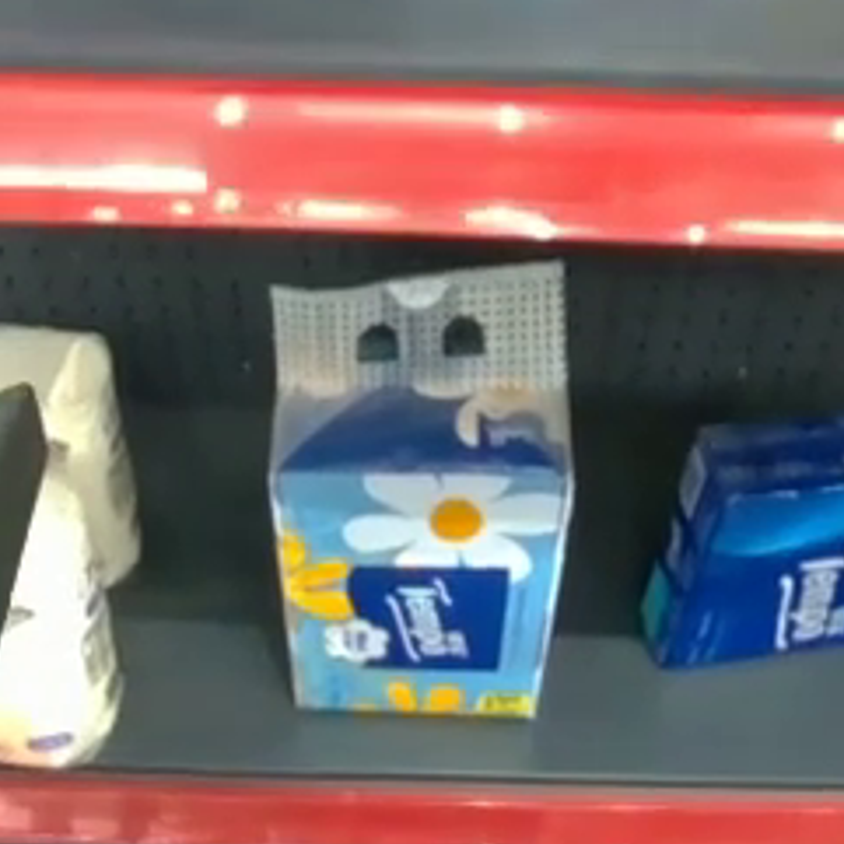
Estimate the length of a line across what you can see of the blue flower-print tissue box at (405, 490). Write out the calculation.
Actual size ≈ 13.0 cm
Edge pixels: (271, 490), (569, 490)
Size in the image = 569 − 271 = 298 px
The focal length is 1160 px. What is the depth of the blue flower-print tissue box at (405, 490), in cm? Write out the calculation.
Depth = focal length × actual size ÷ size in the image = 1160 × 13.0 ÷ 298 = 50.6 cm
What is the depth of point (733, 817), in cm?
61.7
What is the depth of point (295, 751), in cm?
63.4
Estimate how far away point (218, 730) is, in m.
0.643
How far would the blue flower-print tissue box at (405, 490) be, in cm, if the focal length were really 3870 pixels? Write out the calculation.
Depth = focal length × actual size ÷ size in the image = 3870 × 13.0 ÷ 298 = 168.8 cm
